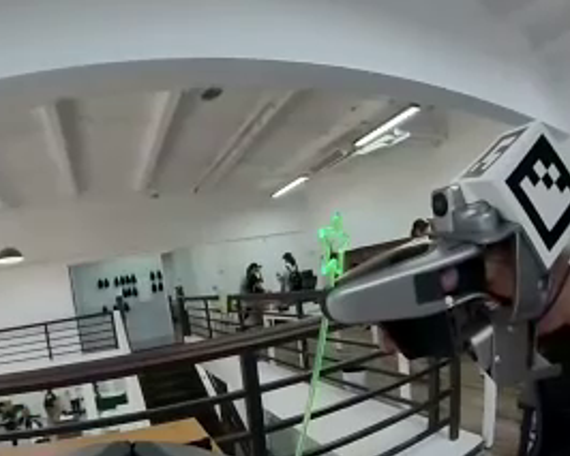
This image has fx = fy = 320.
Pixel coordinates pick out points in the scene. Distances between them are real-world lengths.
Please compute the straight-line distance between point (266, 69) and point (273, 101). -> They're about 3.14 m apart.
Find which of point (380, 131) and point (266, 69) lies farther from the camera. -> Farther: point (380, 131)
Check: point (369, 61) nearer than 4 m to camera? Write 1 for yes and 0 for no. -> 1
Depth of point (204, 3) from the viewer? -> Looks like 1.39 m.
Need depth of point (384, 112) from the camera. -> Roughly 5.61 m from the viewpoint.
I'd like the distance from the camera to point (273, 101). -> Looks like 4.53 m.
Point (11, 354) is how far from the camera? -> About 4.43 m from the camera.
